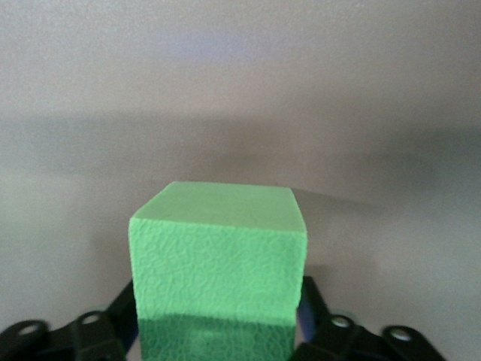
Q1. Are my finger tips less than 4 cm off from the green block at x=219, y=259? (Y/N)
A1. N

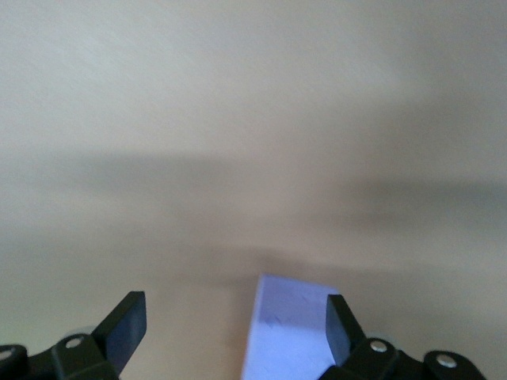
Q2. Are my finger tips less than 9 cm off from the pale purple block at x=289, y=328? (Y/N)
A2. Y

